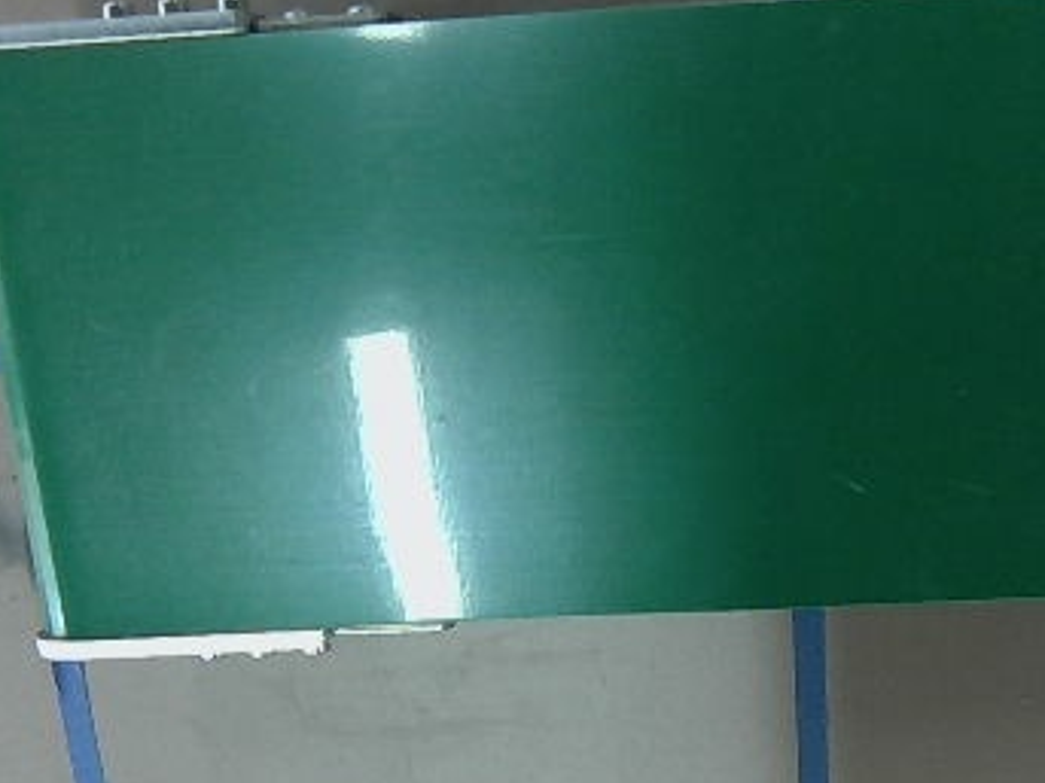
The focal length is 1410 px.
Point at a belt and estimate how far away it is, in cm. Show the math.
Position in the image: (900, 294)
Opposite edges: (781, 2), (813, 604)
Span in pixels = √((813 − 781)² + (604 − 2)²) = 603 px
Actual span ≈ 14.9 cm
Distance = focal length × actual span / span in pixels = 1410 × 14.9 / 603 = 34.8 cm
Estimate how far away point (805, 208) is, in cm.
34.8
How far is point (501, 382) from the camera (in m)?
0.362
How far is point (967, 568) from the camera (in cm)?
36.8
